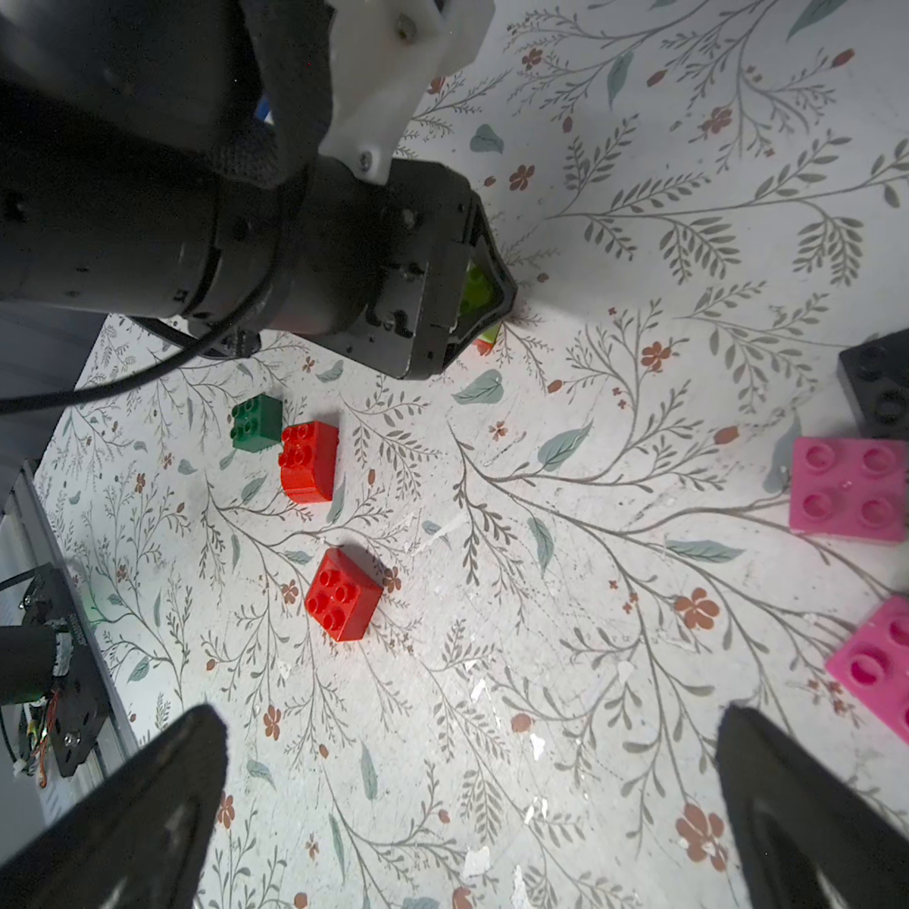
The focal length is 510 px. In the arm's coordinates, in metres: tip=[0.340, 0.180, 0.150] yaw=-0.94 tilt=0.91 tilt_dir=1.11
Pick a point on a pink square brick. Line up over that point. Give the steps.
Pink square brick: pixel (905, 667)
Spot straight below the gripper: (654, 676)
Offset right in the image ≈ 0.080 m
Offset up in the image ≈ 0.007 m
Image right, in the arm's axes = (cos(yaw), sin(yaw)) = (cos(-0.94), sin(-0.94)) = (0.590, -0.808)
Image up, in the arm's axes = (-sin(yaw), cos(yaw)) = (0.808, 0.590)
Move = offset right × image right + offset up × image up = 0.080 × (0.590, -0.808) + 0.007 × (0.808, 0.590) = (0.053, -0.061) m
Goal = tip + move = (0.340, 0.180) + (0.053, -0.061) = (0.393, 0.119) m
Distance to move = √(0.053² + (-0.061)²) = 0.081 m
Lined up before the move (within 0.02 m)? 0.081 ≥ 0.02, so no
